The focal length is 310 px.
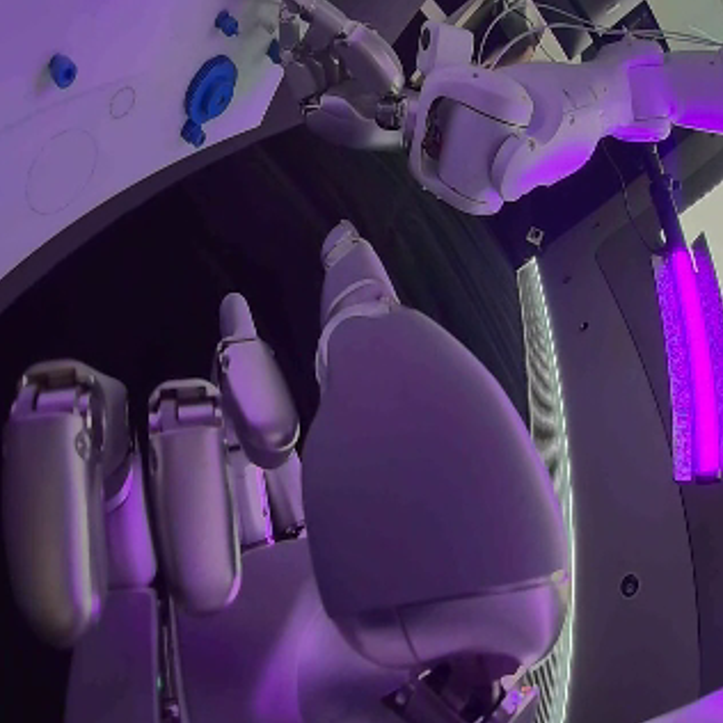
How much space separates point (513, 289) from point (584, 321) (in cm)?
72.6

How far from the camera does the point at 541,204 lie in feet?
7.527

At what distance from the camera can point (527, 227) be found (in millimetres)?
2418

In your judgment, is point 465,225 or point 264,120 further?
point 465,225

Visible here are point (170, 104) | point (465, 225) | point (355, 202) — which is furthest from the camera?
point (465, 225)

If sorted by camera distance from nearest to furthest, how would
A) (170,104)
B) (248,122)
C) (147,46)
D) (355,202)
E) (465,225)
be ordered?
1. (147,46)
2. (170,104)
3. (248,122)
4. (355,202)
5. (465,225)

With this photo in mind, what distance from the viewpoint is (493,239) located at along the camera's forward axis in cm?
242.2

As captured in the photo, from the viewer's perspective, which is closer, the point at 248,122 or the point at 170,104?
the point at 170,104

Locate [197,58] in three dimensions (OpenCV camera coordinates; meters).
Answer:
(-0.135, -0.212, 0.190)

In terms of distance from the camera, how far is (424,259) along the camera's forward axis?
129.5 centimetres

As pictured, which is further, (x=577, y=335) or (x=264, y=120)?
(x=577, y=335)

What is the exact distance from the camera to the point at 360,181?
3.710 feet

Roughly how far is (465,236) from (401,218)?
772mm

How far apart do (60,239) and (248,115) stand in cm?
26.7

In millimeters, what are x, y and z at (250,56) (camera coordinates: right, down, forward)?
(-110, -260, 248)

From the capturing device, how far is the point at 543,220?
7.686 feet

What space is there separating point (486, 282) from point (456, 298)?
572 mm

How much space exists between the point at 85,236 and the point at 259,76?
24.6 cm

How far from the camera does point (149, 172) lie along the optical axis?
0.241 metres

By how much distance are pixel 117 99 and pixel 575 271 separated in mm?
2583

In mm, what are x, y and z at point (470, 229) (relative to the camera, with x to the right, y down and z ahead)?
(765, -724, 2003)

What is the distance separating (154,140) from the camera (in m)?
0.216

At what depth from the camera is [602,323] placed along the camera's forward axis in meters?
1.544
